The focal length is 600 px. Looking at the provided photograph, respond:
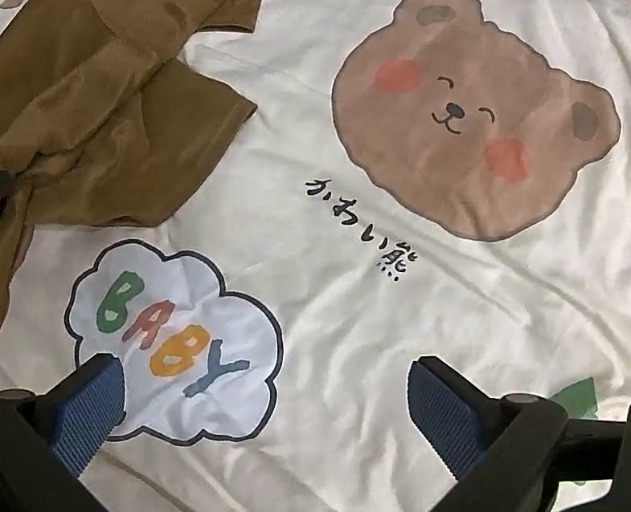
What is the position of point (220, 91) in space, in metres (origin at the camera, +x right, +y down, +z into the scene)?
(-0.076, -0.132, 0.467)

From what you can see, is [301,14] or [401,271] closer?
[401,271]

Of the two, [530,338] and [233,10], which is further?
[233,10]

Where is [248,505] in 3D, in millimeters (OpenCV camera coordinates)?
(-38, 148, 331)

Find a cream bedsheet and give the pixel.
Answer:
[559,284]

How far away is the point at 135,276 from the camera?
416 mm

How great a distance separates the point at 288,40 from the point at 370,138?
13.6cm

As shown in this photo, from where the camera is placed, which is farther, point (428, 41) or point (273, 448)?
point (428, 41)

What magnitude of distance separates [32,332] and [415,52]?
1.211 feet

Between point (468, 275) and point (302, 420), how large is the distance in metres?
0.135

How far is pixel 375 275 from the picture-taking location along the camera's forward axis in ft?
1.255

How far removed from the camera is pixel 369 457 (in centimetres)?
33.4

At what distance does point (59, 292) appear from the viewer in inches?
16.62

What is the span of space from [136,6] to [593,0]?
41.7 centimetres

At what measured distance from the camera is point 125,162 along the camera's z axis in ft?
1.470

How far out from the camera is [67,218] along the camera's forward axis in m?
0.430

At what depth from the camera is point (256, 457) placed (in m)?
0.343

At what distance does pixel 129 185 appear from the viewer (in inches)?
17.29
